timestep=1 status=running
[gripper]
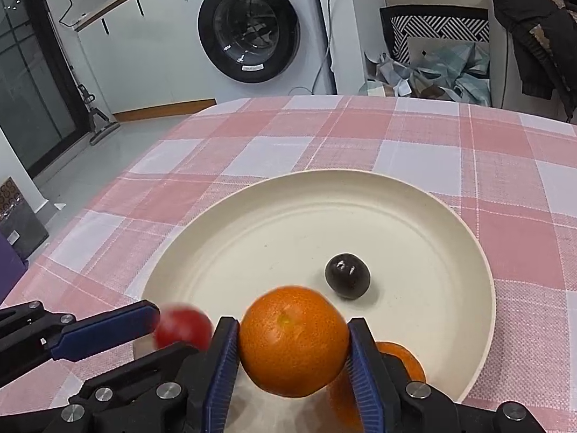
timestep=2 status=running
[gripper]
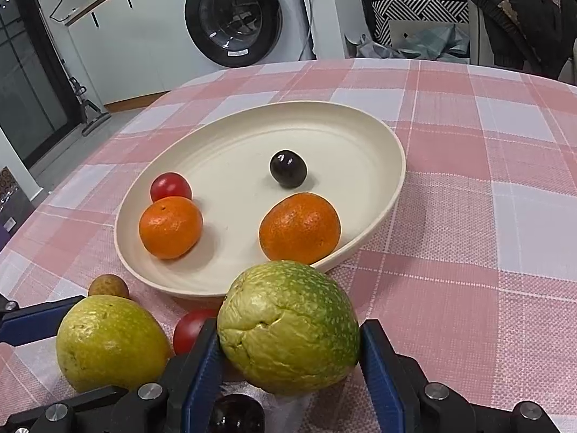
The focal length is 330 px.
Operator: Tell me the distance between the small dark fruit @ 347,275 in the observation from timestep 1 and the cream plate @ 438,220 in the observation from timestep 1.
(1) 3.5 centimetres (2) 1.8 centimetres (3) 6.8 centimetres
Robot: (3)
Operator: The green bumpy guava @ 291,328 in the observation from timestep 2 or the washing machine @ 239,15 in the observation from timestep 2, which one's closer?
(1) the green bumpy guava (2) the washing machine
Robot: (1)
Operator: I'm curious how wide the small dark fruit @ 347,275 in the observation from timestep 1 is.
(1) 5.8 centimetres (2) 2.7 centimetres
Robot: (2)
